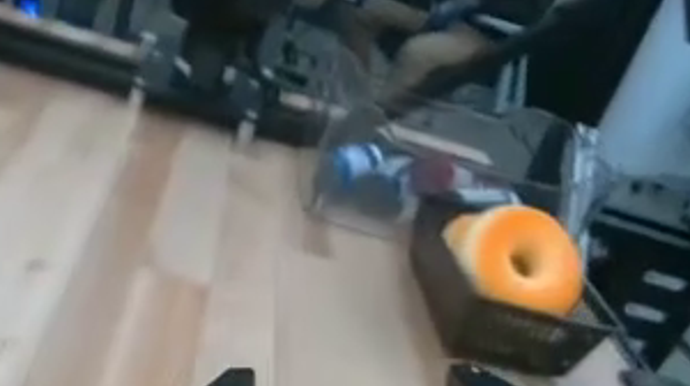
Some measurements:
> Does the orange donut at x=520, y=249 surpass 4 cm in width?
Yep.
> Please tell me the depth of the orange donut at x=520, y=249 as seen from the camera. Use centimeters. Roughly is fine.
~48 cm.
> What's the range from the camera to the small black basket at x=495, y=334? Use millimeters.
~473 mm.
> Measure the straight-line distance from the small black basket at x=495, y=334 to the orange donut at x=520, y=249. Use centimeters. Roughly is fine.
~6 cm.
